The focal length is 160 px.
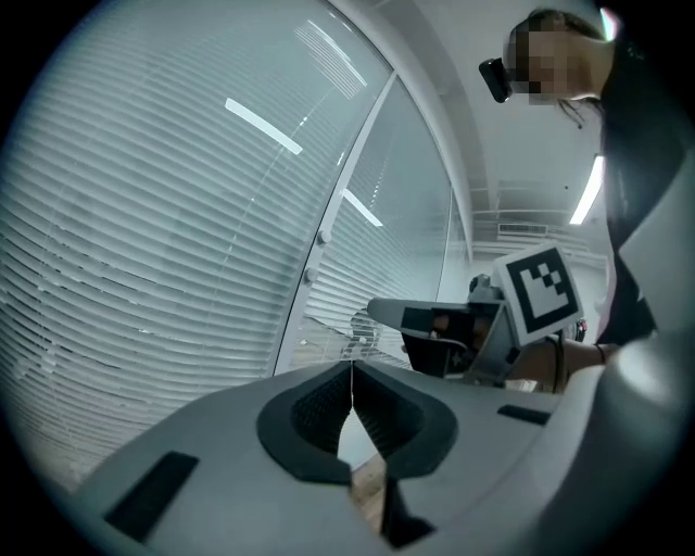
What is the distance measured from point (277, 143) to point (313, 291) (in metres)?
0.381

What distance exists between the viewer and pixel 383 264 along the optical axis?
0.642 metres

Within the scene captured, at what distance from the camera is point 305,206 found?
1.285 feet

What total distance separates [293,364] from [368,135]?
32.20 inches

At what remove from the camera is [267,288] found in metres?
0.348

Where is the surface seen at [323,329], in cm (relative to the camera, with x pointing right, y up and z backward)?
(-7.3, -14.7, -45.3)

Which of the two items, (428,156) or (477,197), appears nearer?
(428,156)

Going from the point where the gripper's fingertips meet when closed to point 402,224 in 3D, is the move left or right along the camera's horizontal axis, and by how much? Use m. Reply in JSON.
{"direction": "right", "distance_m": 0.243}

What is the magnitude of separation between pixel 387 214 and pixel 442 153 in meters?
1.183

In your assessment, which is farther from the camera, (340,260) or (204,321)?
(340,260)

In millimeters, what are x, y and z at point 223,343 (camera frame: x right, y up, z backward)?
(-264, -138, -282)

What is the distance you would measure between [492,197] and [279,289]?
3.788m

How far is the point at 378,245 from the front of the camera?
23.87 inches

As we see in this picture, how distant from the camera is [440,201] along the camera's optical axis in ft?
3.752

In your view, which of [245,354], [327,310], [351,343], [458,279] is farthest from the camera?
[458,279]

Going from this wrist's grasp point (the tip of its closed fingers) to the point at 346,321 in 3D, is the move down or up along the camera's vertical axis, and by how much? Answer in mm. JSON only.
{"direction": "down", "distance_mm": 89}

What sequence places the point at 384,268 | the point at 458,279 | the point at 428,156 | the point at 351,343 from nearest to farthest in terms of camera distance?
the point at 351,343, the point at 384,268, the point at 428,156, the point at 458,279

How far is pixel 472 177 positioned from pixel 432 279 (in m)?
2.570

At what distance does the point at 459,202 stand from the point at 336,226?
201.9cm

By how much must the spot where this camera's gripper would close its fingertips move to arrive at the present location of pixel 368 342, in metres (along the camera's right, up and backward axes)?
(0.071, -0.203, -0.513)

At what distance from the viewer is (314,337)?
1.424 feet

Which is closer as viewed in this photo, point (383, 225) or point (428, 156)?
point (383, 225)

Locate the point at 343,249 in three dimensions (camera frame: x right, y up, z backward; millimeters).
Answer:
(-15, 86, -480)

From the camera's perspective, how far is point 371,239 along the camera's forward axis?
0.574 meters

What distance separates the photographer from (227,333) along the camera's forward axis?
28.9cm

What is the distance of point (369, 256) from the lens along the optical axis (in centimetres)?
57.3

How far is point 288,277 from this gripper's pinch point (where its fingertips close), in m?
0.317
